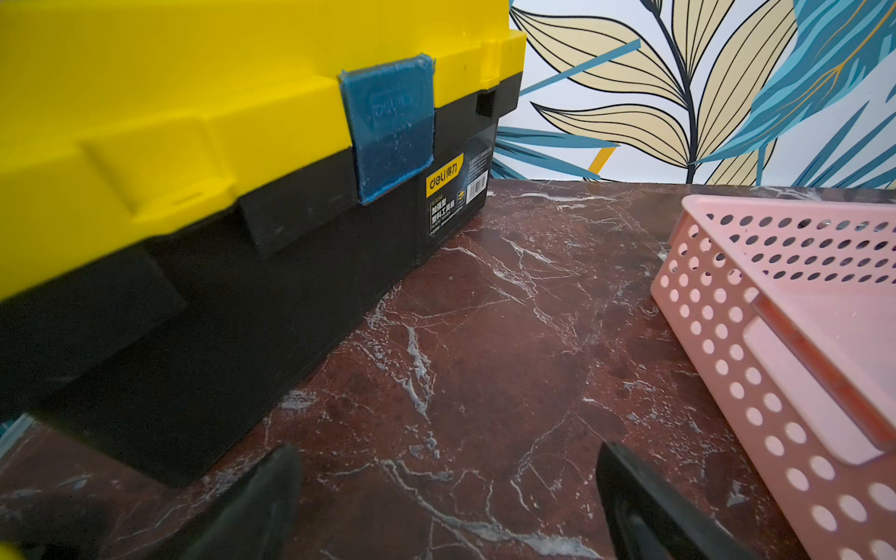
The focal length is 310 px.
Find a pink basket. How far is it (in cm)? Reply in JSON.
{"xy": [773, 290], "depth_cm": 16.1}
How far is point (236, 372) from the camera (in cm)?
15.2
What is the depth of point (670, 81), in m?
0.388
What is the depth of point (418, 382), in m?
0.210
